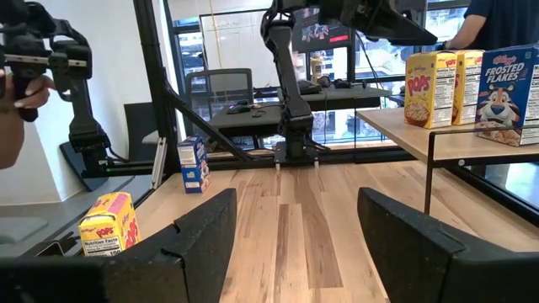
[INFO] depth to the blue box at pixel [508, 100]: 35 centimetres
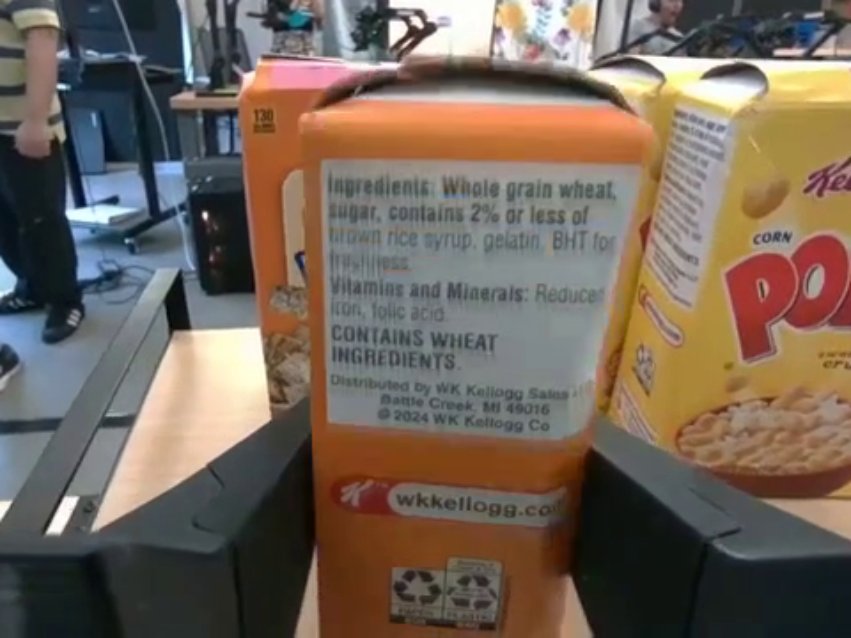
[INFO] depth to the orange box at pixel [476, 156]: 6 centimetres
